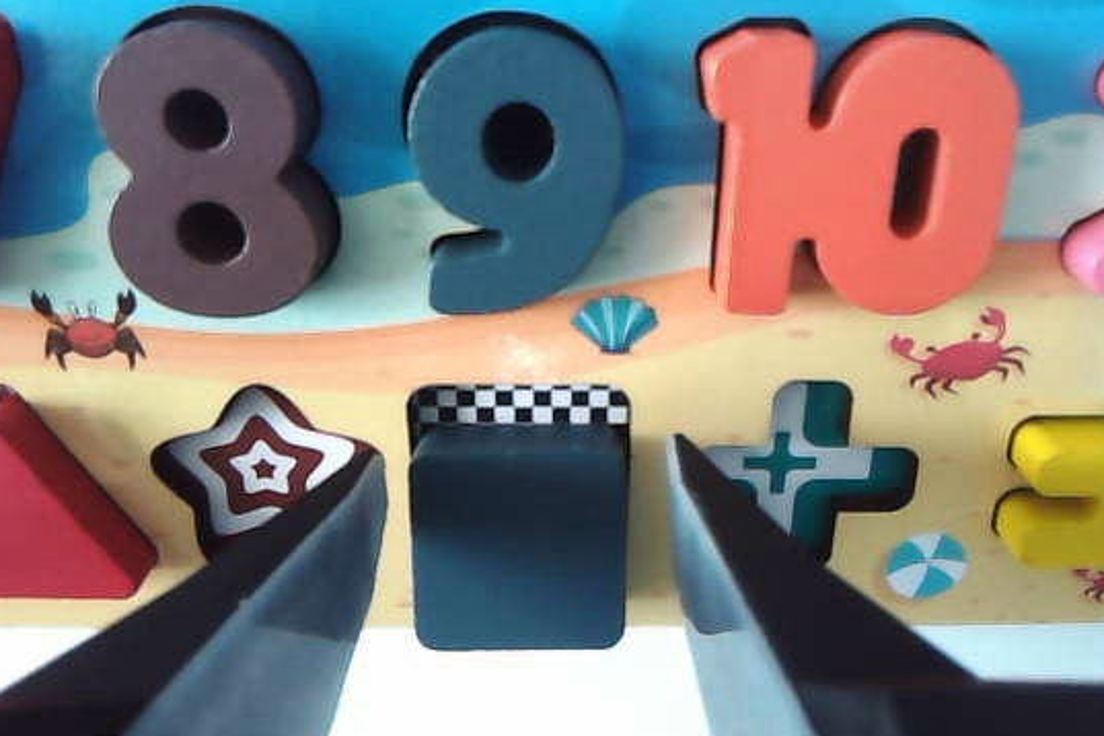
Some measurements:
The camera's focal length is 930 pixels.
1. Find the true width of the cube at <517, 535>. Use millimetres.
I'd estimate 32 millimetres.
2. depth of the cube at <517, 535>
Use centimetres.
Roughly 13.9 centimetres from the viewpoint.
